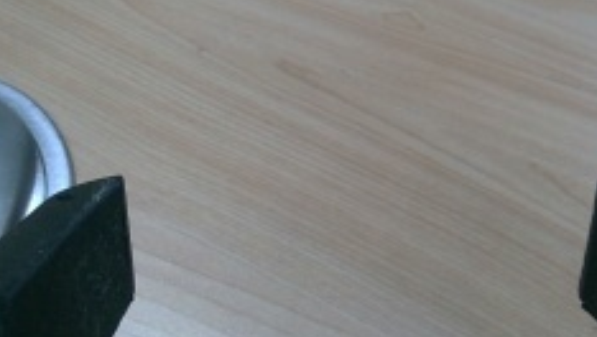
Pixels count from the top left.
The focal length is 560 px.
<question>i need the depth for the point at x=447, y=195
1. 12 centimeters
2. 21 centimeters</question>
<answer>2</answer>
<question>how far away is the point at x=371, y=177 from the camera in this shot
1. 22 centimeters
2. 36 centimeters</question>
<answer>1</answer>
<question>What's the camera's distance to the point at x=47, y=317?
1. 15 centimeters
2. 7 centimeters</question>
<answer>2</answer>
